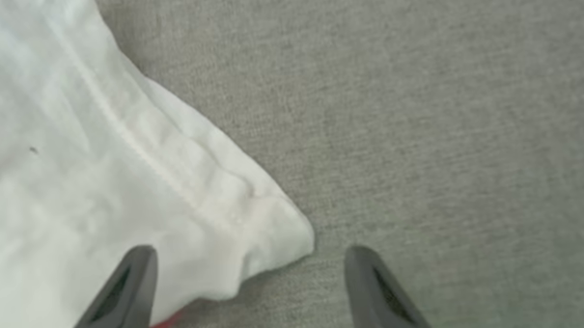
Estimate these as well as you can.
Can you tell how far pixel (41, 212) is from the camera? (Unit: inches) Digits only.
4.7
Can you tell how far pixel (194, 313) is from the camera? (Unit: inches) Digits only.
5.5
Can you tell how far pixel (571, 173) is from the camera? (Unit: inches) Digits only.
5.7
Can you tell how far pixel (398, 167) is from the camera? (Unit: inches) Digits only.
5.9
